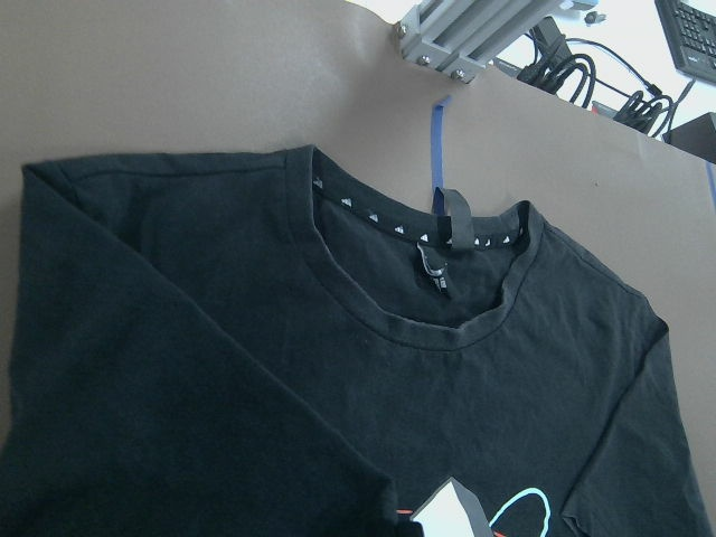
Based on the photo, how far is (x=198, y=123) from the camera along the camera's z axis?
0.288 m

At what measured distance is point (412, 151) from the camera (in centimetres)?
36.4

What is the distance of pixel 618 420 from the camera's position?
39.4 centimetres

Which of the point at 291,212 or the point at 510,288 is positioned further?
the point at 510,288

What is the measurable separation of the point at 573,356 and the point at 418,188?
173 millimetres

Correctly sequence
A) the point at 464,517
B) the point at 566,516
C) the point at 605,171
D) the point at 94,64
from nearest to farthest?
the point at 94,64 → the point at 464,517 → the point at 566,516 → the point at 605,171

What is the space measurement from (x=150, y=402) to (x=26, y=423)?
0.047m

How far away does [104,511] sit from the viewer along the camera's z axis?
0.649 ft

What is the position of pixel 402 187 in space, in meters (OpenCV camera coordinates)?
(0.030, -0.057, 0.353)

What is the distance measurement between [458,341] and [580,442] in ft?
0.417

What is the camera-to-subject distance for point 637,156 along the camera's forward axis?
20.40 inches

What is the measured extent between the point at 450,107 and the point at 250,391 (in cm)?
27.2

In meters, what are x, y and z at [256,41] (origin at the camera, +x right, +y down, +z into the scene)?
(-0.063, -0.141, 0.320)

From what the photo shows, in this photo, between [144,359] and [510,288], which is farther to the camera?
[510,288]

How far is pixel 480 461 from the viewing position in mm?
325

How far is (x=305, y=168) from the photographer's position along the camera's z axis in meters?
0.301

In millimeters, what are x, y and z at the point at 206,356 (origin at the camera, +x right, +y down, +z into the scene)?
(-65, 36, 223)

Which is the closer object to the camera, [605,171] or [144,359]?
[144,359]

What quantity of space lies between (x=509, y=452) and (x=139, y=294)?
9.77 inches

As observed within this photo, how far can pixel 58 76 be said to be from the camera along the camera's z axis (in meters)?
0.256

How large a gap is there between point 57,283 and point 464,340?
9.16 inches

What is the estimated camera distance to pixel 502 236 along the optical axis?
0.384 meters

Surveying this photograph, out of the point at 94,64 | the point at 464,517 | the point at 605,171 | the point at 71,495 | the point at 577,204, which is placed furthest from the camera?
the point at 605,171
